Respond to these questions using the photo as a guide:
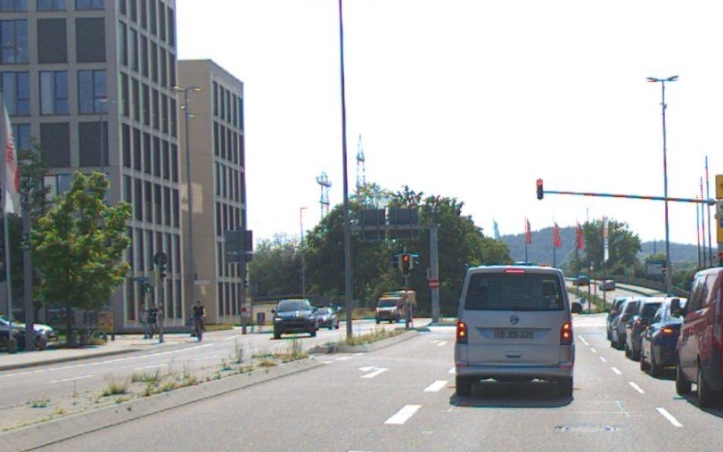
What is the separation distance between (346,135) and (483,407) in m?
25.1

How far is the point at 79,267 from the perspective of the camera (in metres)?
61.9

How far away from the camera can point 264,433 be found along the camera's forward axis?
52.4 ft

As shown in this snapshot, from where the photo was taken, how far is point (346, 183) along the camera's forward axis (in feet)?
144

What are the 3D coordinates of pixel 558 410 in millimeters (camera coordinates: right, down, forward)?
(2672, 2391, 19397)

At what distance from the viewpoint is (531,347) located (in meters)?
21.4

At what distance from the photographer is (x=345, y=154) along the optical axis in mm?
44081

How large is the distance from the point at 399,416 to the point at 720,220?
149ft

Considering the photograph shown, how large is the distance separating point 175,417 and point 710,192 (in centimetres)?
4595

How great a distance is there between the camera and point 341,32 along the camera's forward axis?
44.2 meters

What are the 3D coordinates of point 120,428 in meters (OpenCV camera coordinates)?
(-2.70, 2.19, 16.76)

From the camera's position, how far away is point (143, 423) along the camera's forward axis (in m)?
17.4

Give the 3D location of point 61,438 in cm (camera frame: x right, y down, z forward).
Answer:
(-304, 207, 1519)

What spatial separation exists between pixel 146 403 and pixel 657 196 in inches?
1790

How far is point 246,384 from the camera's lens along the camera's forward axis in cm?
2454

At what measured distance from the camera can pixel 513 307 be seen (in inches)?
848
